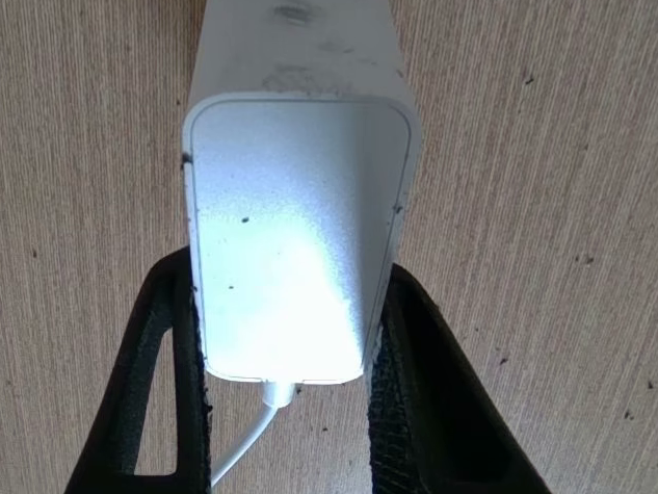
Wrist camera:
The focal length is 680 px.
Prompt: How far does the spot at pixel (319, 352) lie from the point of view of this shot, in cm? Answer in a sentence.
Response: The camera is 11.0 cm from the spot at pixel (319, 352).

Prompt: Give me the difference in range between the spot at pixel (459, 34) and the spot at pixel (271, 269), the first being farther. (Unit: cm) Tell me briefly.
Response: Approximately 3.5 cm.

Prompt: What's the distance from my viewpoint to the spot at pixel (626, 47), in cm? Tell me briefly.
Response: Depth: 13.8 cm.

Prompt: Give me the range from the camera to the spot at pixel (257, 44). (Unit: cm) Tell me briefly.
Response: Close to 9.6 cm.

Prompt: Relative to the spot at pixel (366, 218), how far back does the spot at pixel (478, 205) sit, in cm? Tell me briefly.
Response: Estimated 5.2 cm.

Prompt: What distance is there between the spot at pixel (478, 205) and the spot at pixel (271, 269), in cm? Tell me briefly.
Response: Just about 6.4 cm.

